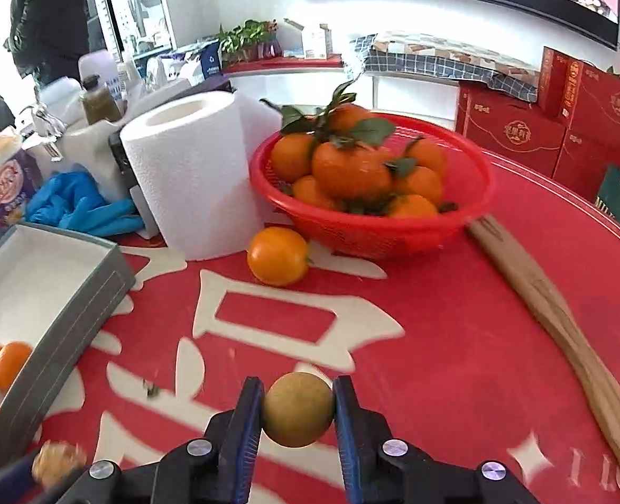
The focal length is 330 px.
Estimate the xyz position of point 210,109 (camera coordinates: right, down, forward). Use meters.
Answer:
(-0.057, -0.085, 0.173)

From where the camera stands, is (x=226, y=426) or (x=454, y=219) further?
(x=454, y=219)

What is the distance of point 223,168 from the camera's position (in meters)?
0.19

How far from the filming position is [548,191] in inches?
10.72

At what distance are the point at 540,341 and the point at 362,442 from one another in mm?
147

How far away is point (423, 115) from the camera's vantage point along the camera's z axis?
1.33 metres

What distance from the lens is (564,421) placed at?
116mm

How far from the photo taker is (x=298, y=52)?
152.3 cm

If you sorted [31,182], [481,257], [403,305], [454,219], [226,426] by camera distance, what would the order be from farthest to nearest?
1. [31,182]
2. [481,257]
3. [403,305]
4. [454,219]
5. [226,426]

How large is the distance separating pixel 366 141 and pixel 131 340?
192 mm

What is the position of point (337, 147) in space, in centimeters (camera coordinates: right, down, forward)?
(1.6, -6.2, 18.5)

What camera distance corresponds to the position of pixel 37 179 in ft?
0.90

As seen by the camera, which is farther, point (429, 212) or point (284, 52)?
point (284, 52)

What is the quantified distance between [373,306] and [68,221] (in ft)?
0.83

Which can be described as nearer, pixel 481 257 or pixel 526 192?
pixel 481 257

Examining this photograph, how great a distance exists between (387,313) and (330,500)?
4.09 inches

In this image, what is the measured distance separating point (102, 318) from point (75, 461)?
0.10 m

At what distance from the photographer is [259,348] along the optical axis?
0.548 feet

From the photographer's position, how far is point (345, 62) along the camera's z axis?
133.4 centimetres

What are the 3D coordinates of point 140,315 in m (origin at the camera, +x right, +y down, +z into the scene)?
(-0.111, 0.038, 0.190)

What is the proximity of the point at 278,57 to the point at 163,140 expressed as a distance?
179.1 centimetres

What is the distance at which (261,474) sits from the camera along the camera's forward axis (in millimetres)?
117

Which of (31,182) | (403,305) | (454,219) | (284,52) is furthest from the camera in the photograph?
(284,52)
